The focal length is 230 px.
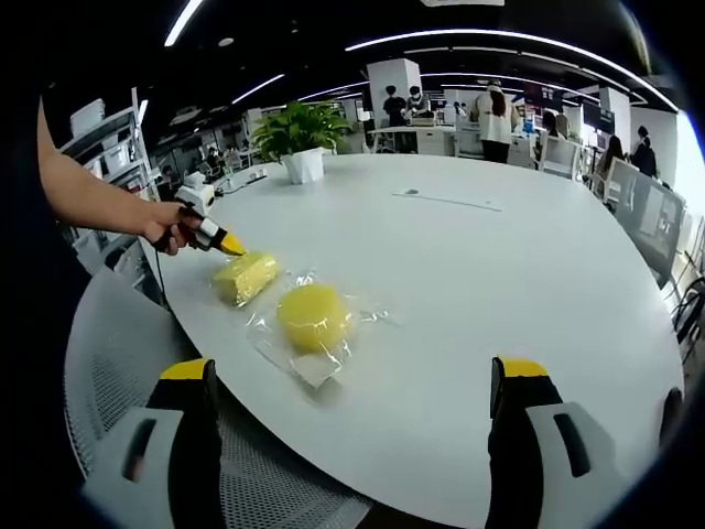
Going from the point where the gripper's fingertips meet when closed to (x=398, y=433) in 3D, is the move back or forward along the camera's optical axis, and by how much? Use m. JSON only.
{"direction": "forward", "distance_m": 0.028}

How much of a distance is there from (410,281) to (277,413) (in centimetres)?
23.7

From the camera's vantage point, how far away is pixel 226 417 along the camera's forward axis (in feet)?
0.579

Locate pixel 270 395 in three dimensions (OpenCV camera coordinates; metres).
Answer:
(-0.087, 0.140, 0.199)

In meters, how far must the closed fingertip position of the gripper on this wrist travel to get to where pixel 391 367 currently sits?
0.105

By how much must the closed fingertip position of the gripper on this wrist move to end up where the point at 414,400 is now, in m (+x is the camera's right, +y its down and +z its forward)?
(0.044, 0.074, 0.052)

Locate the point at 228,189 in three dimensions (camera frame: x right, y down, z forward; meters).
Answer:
(-0.680, -0.382, 1.085)

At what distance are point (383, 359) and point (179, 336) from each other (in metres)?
0.317

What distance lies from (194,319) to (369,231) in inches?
14.12

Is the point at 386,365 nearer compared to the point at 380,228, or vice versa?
the point at 386,365

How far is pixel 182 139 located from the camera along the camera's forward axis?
432.8 centimetres

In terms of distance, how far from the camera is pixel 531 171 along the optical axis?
0.741 metres

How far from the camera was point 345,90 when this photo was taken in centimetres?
502.2

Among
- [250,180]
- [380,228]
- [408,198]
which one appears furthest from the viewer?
[250,180]

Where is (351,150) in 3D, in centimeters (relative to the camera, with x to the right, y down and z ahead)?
(-6.4, -292.3, 574.9)

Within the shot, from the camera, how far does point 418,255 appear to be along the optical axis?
1.196 ft

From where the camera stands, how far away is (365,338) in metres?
0.249

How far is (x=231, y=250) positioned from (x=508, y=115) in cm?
278.4

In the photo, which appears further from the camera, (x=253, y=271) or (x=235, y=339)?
(x=253, y=271)

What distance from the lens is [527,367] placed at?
74mm

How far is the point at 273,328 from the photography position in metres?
0.277

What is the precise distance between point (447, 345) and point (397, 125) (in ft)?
15.941

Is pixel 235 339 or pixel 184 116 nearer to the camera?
pixel 235 339

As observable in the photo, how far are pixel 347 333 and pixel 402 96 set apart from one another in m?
5.861

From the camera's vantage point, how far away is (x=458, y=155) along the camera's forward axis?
9.449 feet

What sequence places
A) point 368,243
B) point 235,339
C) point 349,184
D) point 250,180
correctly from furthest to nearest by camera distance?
point 250,180 → point 349,184 → point 368,243 → point 235,339

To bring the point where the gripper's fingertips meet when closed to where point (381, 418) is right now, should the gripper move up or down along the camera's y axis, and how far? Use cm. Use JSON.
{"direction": "down", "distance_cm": 8.6}
